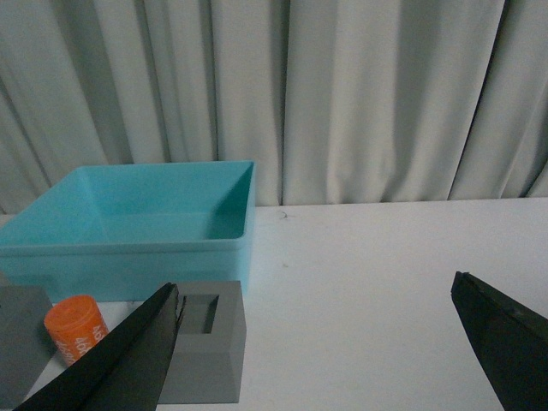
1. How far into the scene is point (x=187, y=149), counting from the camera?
roughly 58 centimeters
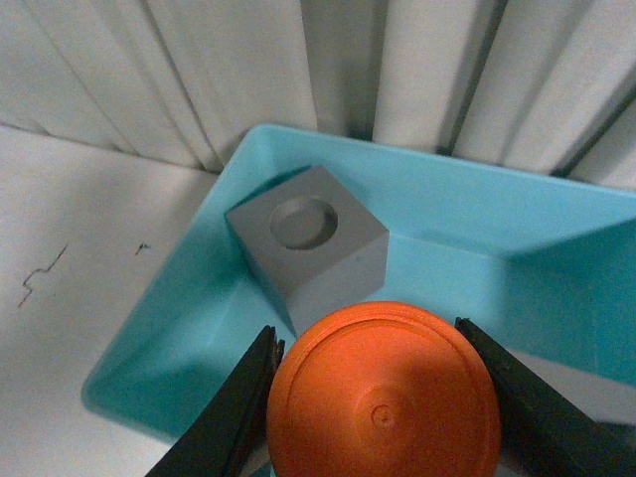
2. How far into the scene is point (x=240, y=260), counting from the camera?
roughly 35 centimeters
